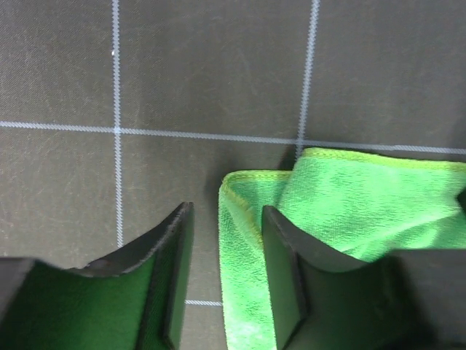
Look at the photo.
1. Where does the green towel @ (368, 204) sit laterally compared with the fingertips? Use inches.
3.1 in right, approximately.
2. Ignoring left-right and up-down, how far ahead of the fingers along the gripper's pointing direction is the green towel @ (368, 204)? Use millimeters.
It's 8 mm.
